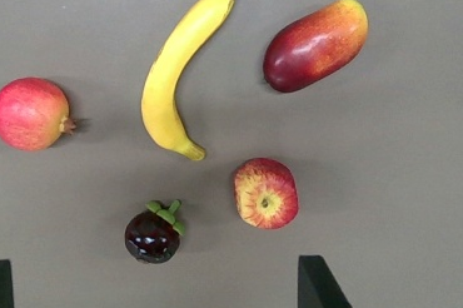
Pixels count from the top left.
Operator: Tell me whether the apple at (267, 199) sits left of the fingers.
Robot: no
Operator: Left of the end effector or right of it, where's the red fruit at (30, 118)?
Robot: That's left.
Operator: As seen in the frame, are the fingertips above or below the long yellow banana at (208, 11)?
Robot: In the frame, the fingertips are below the long yellow banana at (208, 11).
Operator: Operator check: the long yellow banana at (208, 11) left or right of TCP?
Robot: Right, as far as I can tell.
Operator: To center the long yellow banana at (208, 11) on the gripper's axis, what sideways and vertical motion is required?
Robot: Shift 29 mm right and 108 mm up.
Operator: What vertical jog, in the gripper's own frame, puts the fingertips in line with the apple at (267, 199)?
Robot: Move 83 mm down.
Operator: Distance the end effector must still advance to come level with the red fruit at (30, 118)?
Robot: Something like 322 mm.
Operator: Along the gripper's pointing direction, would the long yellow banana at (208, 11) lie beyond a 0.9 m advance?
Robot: no
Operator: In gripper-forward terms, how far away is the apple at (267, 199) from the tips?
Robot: 325 mm or so.
